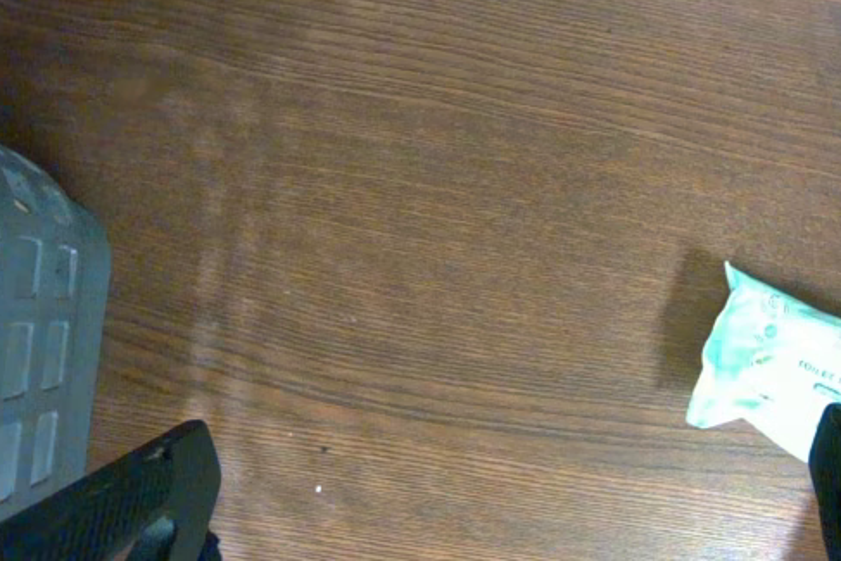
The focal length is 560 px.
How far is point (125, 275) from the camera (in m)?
0.285
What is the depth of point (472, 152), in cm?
30.4
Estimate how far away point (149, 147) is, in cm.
29.4
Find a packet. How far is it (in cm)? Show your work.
Pixel: (795, 361)
Endpoints: (776, 443), (833, 315)
Size in the image = √((833 - 776)² + (443 - 315)²) = 140 px
Physical size ≈ 6.9 cm
Depth = focal length × physical size / size in the image = 560 × 6.9 / 140 = 27.6 cm
